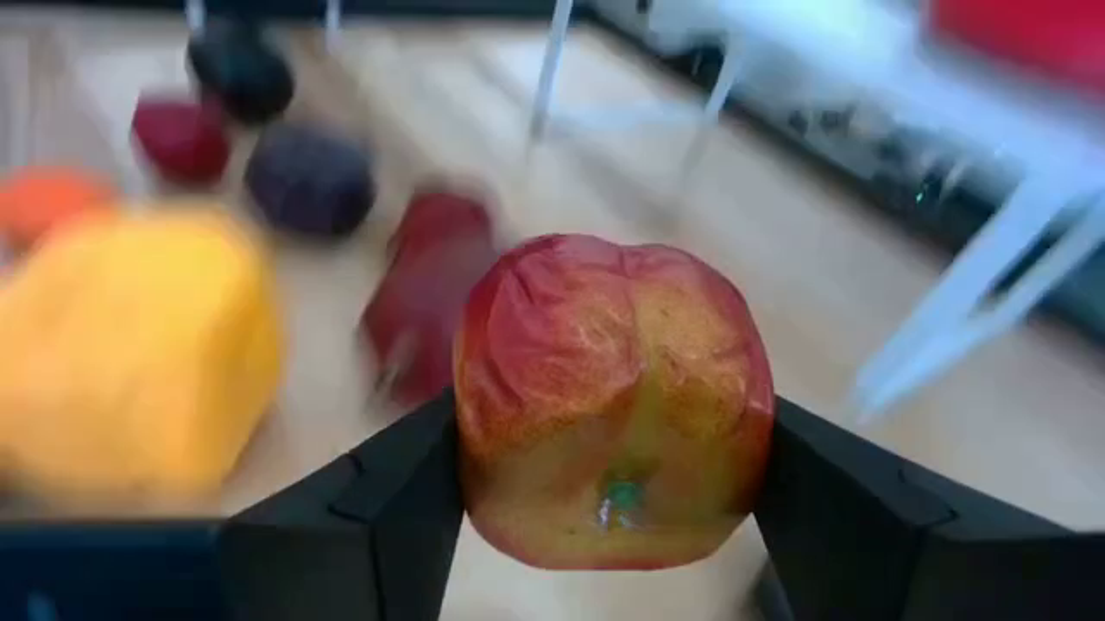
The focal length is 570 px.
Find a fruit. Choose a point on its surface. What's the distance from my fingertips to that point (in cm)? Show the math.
Where the fingertips would meet: pixel (608, 409), depth ≈ 10.9 cm
Fruit: pixel (612, 373), depth ≈ 7.9 cm
Ahead = object depth − fingertip depth = 7.9 − 10.9 = -3.0 cm
Right of the fingertips ≈ -0.2 cm
Down from the fingertips ≈ -1.0 cm
Total distance = √(ahead² + right² + down²) = √((-3.0)² + (-0.2)² + (-1.0)²) = 3.2 cm
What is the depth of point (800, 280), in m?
0.395
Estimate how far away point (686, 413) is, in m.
0.081
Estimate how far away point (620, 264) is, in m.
0.093
